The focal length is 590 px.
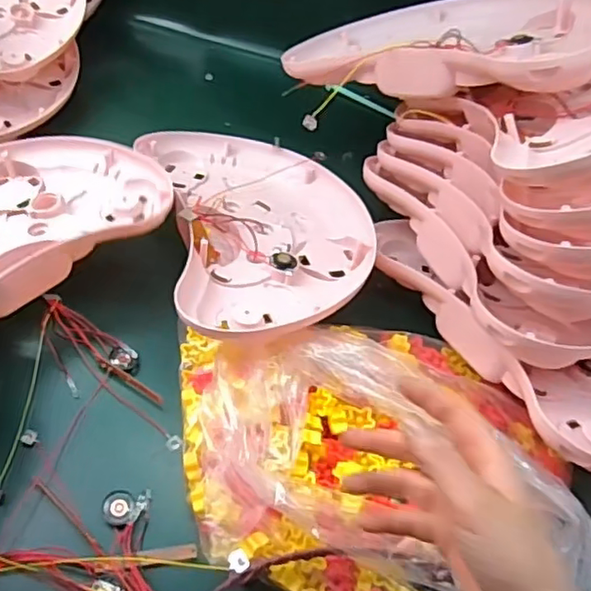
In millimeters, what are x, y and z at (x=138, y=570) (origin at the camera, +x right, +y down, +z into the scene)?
(-126, 215, 444)

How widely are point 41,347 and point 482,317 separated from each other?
39.5 centimetres

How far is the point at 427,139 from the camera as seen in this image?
0.698 metres

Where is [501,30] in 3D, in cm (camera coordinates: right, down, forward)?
(22.3, -29.8, 69.9)

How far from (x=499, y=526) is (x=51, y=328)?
0.422m

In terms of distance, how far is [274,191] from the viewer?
693mm

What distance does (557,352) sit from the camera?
0.503 metres

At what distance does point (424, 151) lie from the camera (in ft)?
2.243

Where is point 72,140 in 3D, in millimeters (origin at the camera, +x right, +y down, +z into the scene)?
(-247, -168, 617)

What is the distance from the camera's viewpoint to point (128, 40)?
1.012 m

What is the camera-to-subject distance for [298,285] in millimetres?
590

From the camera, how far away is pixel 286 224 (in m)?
0.661

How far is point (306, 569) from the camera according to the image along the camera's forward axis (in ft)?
1.495

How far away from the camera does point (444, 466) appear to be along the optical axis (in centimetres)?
34.2
